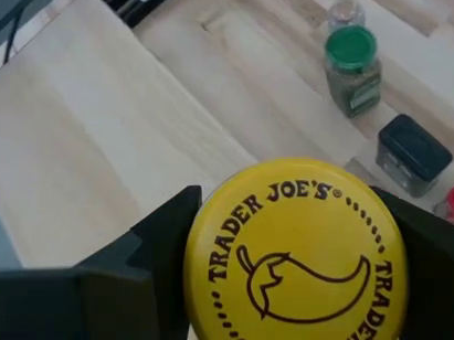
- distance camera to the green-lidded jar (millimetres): 311
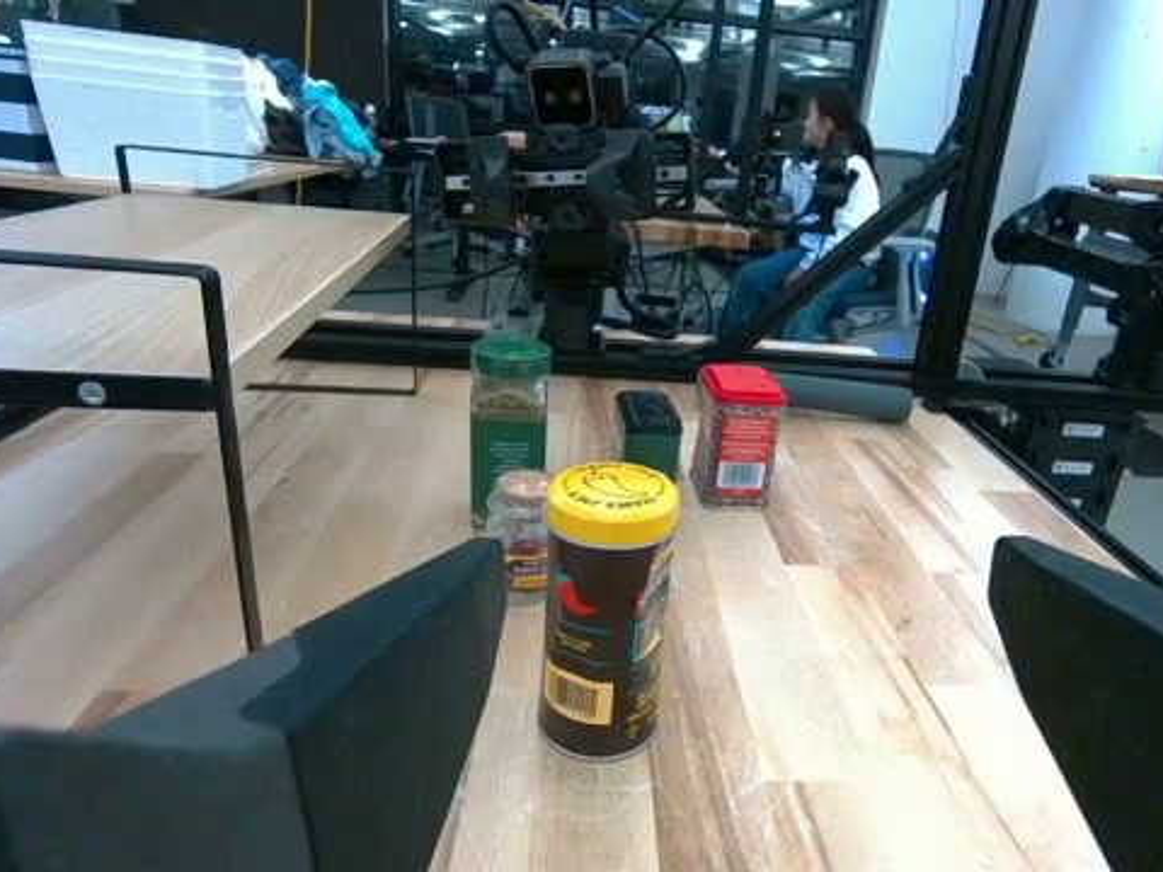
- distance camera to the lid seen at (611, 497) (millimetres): 282
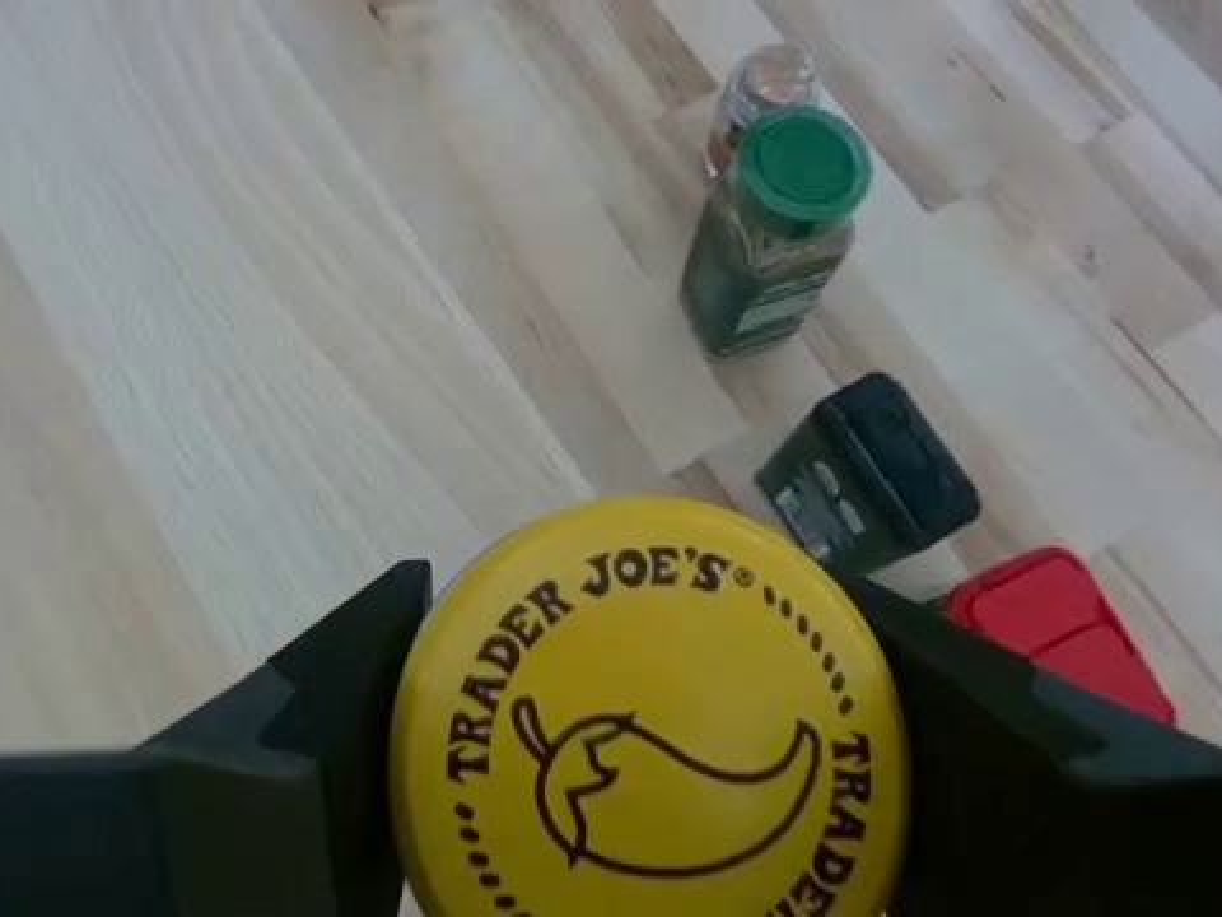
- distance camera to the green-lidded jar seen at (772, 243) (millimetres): 280
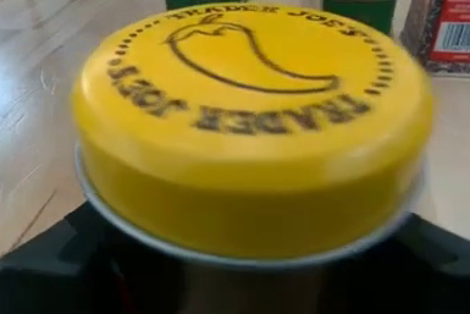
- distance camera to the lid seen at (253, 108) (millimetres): 53
